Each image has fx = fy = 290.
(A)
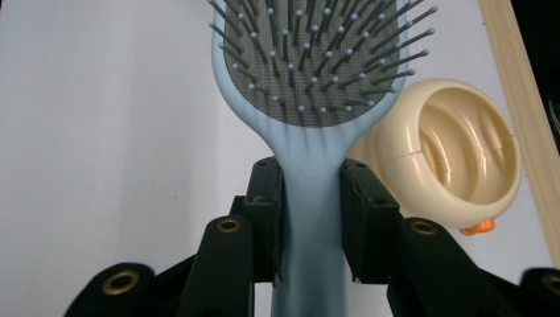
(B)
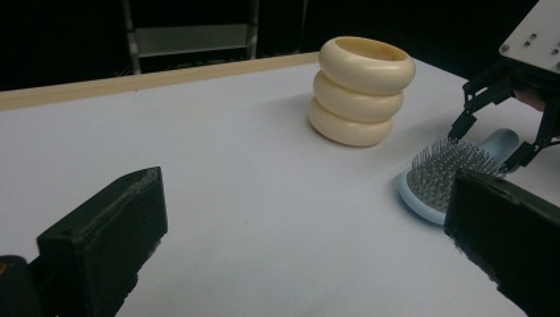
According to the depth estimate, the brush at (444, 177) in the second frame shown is 10.1 inches from the camera.
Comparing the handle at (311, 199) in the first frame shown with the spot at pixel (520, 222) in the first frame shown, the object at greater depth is the spot at pixel (520, 222) in the first frame shown.
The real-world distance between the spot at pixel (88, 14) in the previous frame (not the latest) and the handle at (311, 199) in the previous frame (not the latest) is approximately 10.7 inches.
